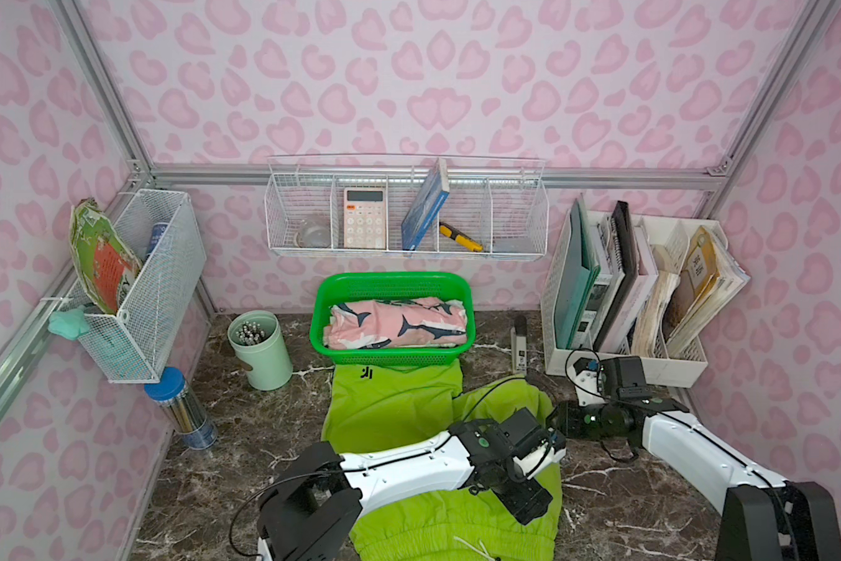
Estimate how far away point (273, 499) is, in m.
0.520
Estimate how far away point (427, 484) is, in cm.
57.2
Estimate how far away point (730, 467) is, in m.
0.506
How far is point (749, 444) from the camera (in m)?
0.951
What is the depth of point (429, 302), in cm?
107.7
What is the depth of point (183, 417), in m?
0.897
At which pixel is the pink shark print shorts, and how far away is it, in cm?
(421, 322), 100.6 cm
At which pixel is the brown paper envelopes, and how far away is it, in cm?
(714, 278), 92.3 cm
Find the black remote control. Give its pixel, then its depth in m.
(519, 364), 1.079 m
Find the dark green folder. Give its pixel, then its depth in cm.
(580, 277), 87.9 cm
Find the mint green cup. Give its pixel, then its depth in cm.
(258, 339), 95.1 cm
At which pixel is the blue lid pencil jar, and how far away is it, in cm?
(181, 410), 87.9 cm
